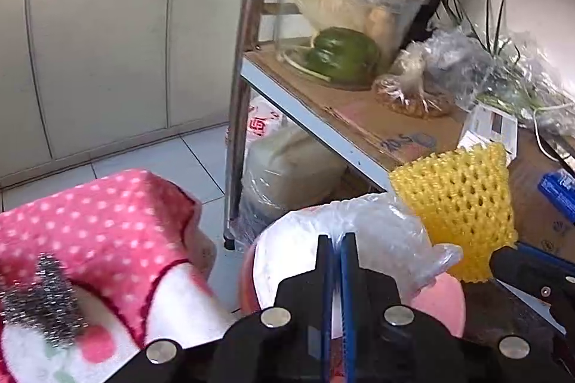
Query: If a pan meant to centre the pink spotted towel @ (129, 242) went the wrong way, which edge of the view would the pink spotted towel @ (129, 242) drift toward, left or right?
Result: Left.
Query: Taking x to grow rightward, would the offset dx = x_centre - x_object for the pink spotted towel @ (129, 242) be positive or negative?
Result: Positive.
